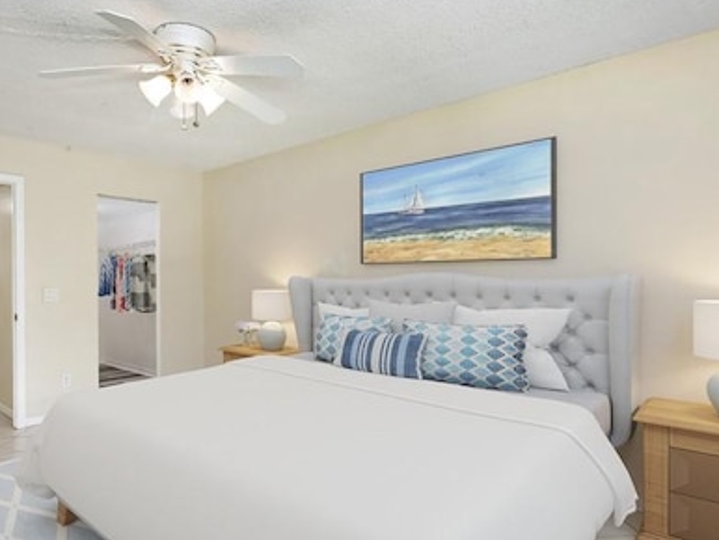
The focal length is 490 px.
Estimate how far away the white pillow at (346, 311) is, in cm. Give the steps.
Edges: (316, 312), (368, 309)
Physical size: about 38.2 cm
Apparent size = sqrt((368 - 316)^2 + (312 - 309)^2) = 52 px
Depth = focal length * physical size / apparent size = 490 * 38.2 / 52 = 360.0 cm
